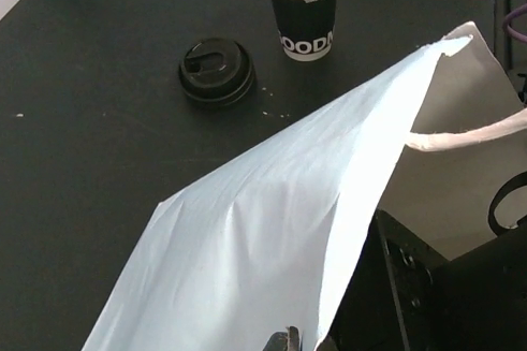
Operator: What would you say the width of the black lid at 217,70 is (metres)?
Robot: 0.083 m
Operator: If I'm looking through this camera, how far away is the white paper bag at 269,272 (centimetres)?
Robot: 13.7 cm
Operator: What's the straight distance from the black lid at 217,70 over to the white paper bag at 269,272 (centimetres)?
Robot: 38.5 cm
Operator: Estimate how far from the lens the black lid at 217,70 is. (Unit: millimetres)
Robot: 469 mm
